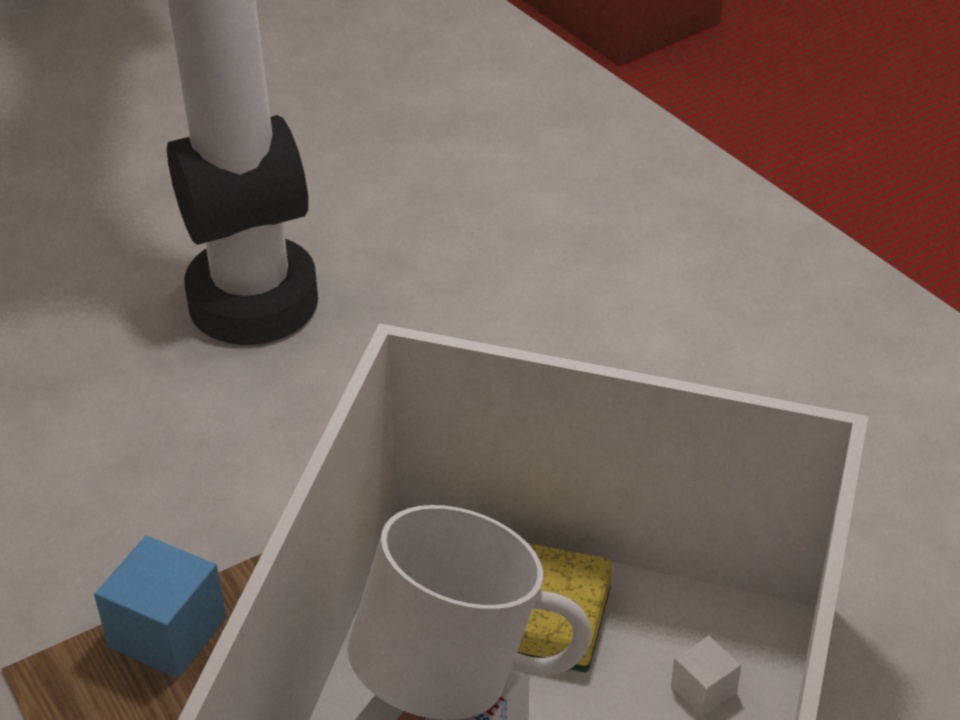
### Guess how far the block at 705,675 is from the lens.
100.1 centimeters

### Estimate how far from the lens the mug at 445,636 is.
86.9 centimeters

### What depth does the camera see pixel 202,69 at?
113.2 centimeters

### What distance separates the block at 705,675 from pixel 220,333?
47.4 centimeters

